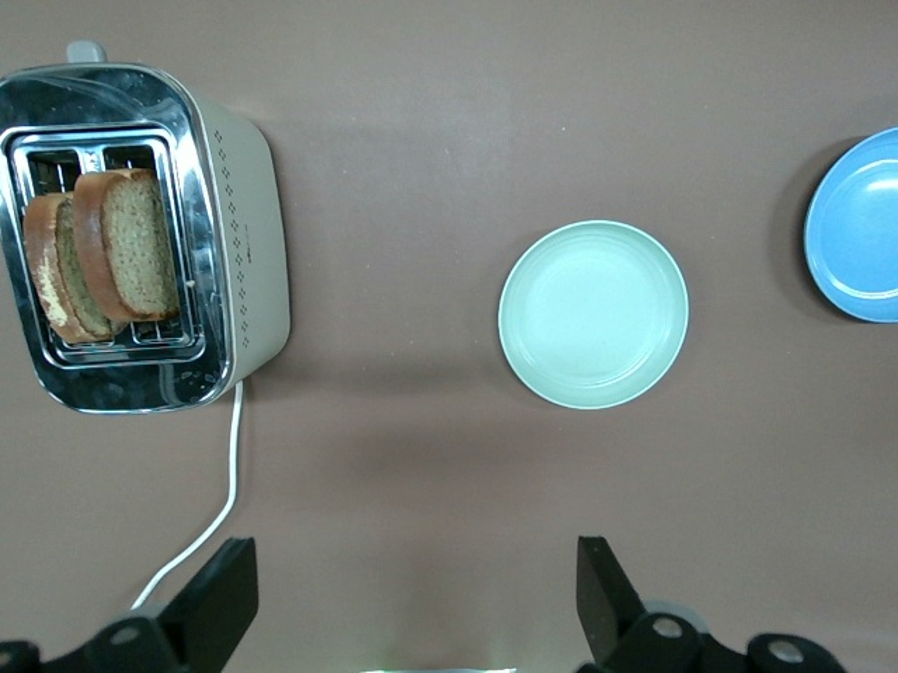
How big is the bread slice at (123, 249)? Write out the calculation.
Actual span ≈ 9.9 cm
Edges: (109, 172), (136, 319)
Span in pixels = √((136 - 109)² + (319 - 172)²) = 149 px
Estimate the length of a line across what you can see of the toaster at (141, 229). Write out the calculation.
Actual span ≈ 24.5 cm
Edges: (126, 64), (158, 410)
Span in pixels = √((158 - 126)² + (410 - 64)²) = 347 px
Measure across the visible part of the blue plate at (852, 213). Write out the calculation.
Actual span ≈ 16.7 cm
Edges: (851, 150), (851, 314)
Span in pixels = 314 - 150 = 164 px
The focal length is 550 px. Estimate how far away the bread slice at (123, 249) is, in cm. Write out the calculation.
Depth = focal length · actual span / span in pixels = 550 · 9.9 / 149 = 36.5 cm
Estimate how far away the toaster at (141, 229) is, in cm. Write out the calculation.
Depth = focal length · actual span / span in pixels = 550 · 24.5 / 347 = 38.8 cm
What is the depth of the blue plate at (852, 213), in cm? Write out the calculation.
Depth = focal length · actual span / span in pixels = 550 · 16.7 / 164 = 56.0 cm
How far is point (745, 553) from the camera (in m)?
0.645
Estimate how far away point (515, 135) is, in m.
0.550
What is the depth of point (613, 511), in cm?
63.1
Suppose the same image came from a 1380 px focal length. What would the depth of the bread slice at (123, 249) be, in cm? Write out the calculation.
Depth = focal length · actual span / span in pixels = 1380 · 9.9 / 149 = 91.7 cm
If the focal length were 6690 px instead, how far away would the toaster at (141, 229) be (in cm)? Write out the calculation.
Depth = focal length · actual span / span in pixels = 6690 · 24.5 / 347 = 472.3 cm
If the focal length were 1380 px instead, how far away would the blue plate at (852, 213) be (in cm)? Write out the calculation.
Depth = focal length · actual span / span in pixels = 1380 · 16.7 / 164 = 140.5 cm
